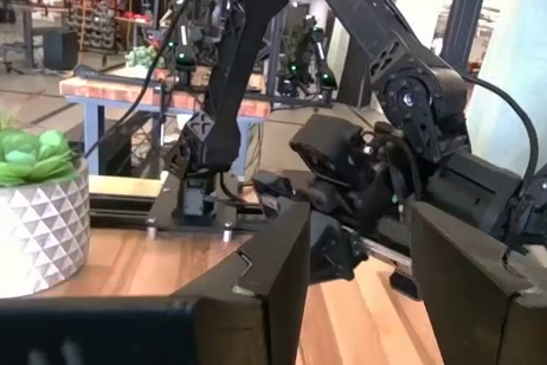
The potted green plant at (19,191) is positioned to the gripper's left.
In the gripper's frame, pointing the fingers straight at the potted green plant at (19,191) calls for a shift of 0.32 metres to the left and 0.11 metres down.
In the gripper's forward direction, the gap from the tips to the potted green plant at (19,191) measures 0.24 metres.
